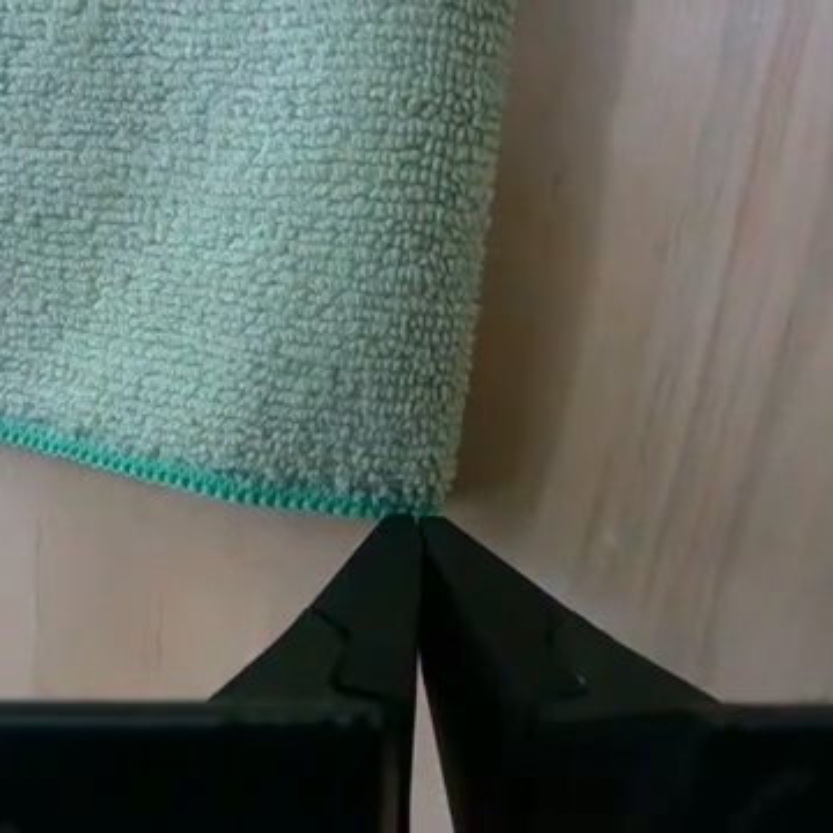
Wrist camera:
(1) how much do we shift the wrist sideways to center the fingers on the pale green towel located at [72, 230]
Give it in metres.
Solution: Left by 0.053 metres.
(2) In the gripper's own coordinates, how far up or down is the pale green towel located at [72, 230] from its approach axis? Give it in metres.
Solution: Up by 0.044 metres.
(3) How much approach distance remains between the fingertips and the pale green towel located at [72, 230]? Give it in metres.
Solution: 0.018 metres.
